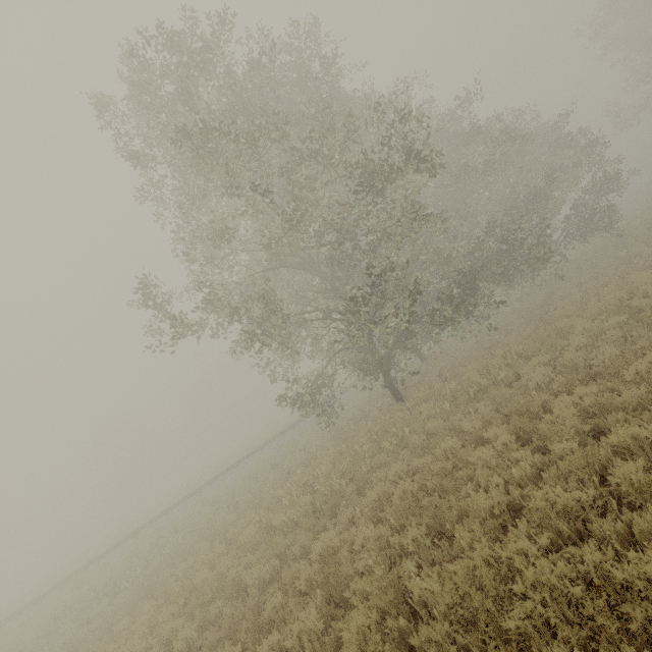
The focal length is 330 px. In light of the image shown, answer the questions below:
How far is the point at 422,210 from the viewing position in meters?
10.9

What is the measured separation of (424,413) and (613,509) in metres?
7.08

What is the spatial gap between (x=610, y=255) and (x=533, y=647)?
20.4 metres

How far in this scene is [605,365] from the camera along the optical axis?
7.90m

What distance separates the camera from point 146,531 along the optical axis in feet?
74.8

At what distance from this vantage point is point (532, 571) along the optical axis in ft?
12.1

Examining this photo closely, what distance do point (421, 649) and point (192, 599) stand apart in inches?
275

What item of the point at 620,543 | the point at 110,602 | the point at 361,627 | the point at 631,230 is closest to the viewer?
the point at 620,543

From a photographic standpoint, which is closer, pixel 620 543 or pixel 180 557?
pixel 620 543

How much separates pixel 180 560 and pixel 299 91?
19.3 metres

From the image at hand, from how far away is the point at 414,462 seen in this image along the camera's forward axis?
895 centimetres

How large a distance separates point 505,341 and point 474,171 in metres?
9.22

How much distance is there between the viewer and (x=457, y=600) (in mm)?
3920

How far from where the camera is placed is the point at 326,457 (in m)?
13.2

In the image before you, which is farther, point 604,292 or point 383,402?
point 383,402

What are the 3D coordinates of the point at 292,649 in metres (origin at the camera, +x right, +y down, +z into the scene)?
(-0.53, 5.16, 5.20)

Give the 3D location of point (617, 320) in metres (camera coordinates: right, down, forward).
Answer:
(8.17, -0.16, 9.12)

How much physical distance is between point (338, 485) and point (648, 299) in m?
10.9

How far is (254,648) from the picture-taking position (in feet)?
19.4

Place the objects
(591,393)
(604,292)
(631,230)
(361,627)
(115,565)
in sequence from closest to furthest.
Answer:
(361,627) → (591,393) → (604,292) → (115,565) → (631,230)

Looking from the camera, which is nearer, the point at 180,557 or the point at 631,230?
the point at 180,557
